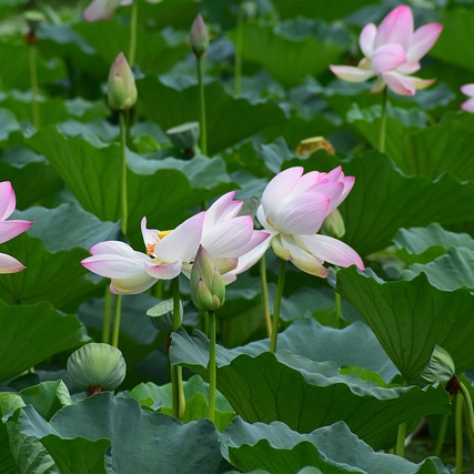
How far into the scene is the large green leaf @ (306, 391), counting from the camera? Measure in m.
2.341 m.
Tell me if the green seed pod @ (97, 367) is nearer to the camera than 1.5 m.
No
